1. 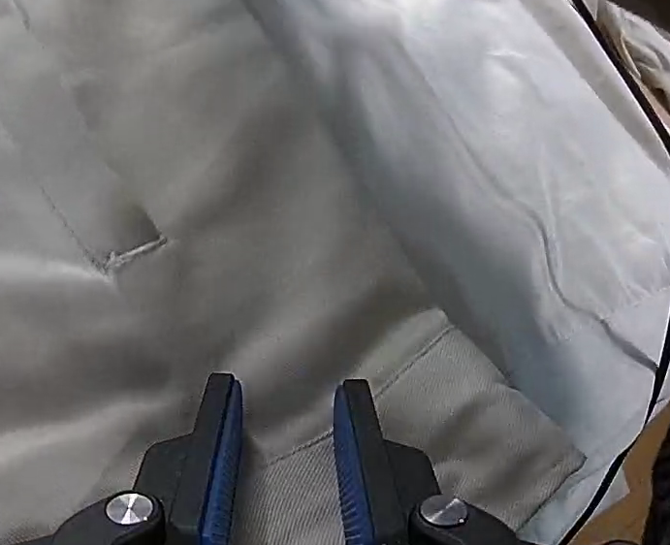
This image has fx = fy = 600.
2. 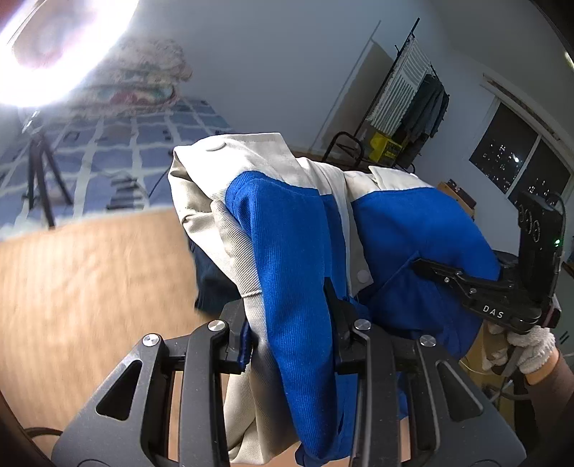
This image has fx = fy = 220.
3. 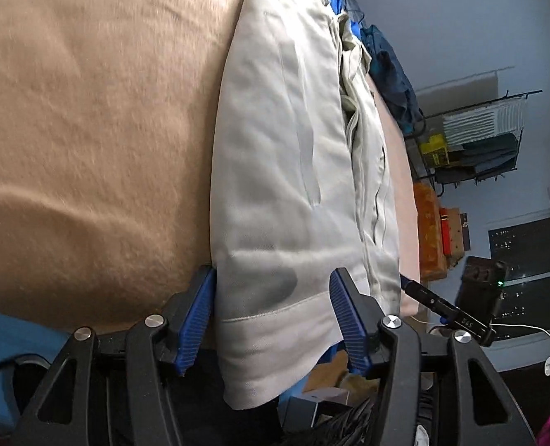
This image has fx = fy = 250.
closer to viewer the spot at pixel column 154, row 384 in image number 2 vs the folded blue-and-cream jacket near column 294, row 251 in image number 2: The spot at pixel column 154, row 384 in image number 2
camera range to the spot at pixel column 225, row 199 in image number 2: 4 in
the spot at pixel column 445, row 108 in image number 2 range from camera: 67 in
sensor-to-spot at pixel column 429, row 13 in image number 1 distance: 12 in
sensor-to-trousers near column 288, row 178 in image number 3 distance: 6 in
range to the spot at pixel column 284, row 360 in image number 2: 3 in
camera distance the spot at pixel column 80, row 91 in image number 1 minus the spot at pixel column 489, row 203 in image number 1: -3 in
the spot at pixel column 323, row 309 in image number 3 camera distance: 6 in
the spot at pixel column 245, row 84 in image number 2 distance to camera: 51 in
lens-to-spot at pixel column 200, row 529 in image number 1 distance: 3 in
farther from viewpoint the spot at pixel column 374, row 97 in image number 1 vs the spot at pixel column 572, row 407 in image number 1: The spot at pixel column 374, row 97 in image number 1
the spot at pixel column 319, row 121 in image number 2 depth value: 75 in
